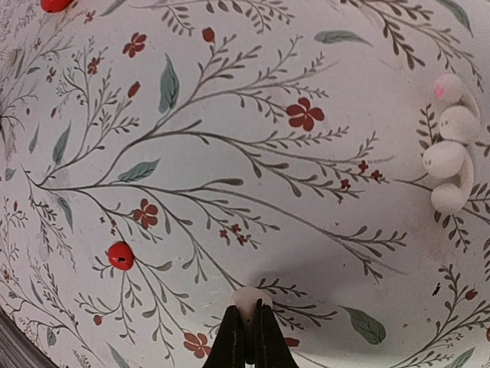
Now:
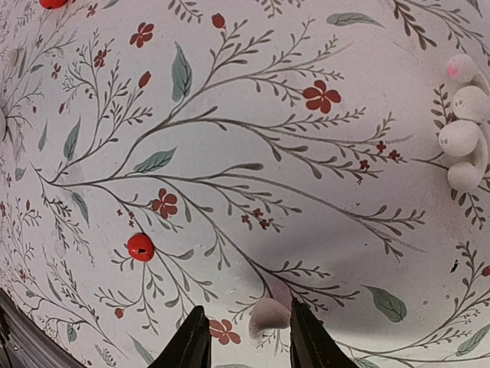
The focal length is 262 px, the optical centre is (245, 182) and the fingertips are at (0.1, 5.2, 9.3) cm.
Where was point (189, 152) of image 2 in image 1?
[172, 165]
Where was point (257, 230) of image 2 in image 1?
[235, 245]
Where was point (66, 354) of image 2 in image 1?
[46, 358]
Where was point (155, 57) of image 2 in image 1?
[145, 68]
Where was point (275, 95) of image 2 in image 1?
[258, 111]
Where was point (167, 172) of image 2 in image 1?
[149, 183]
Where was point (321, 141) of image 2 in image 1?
[302, 159]
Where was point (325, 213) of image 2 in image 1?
[303, 231]
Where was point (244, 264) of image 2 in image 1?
[221, 279]
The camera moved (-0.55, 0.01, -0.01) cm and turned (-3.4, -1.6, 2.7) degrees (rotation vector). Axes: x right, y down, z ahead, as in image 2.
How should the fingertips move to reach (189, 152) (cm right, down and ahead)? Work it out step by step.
Same point in image 1: (172, 165)
Lens distortion: too large to triangulate
Depth by eye: about 11.9 cm
Right of the camera = (x - centre x) * depth / focal length = (189 - 245) * 11.9 / 262 = -2.5 cm
Down from the camera = (y - centre y) * depth / focal length = (152 - 182) * 11.9 / 262 = -1.4 cm
Offset = (right, down, depth) - fingertips = (-2.5, -1.4, 11.9) - (0.1, 5.2, 9.3) = (-2.6, -6.6, 2.6) cm
Would closing now pinch that exact spot? no
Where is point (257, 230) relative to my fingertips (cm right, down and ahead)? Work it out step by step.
Same point in image 1: (235, 245)
Lens distortion: small
With the camera's turn undone = (235, 245) rotated by (3.4, 1.6, -2.7) degrees = (245, 229)
Shift in x = 245 - 257 = -12 px
Pixels from centre = 245 - 245 = 0 px
Depth = (focal length * move right - pixels from centre * move ahead) / shift = (262 * (-0.55) - 0 * (-0.01)) / (-12) = (-144.1 - 0) / (-12) = -144.1 / (-12) = 12.0 cm
Right of the camera = (x - centre x) * depth / focal length = (257 - 245) * 12.0 / 262 = 0.5 cm
Down from the camera = (y - centre y) * depth / focal length = (230 - 182) * 12.0 / 262 = 2.2 cm
Offset = (right, down, depth) - fingertips = (0.5, 2.2, 12.0) - (0.1, 5.2, 9.3) = (0.4, -3.0, 2.7) cm
Would closing now pinch that exact spot? no
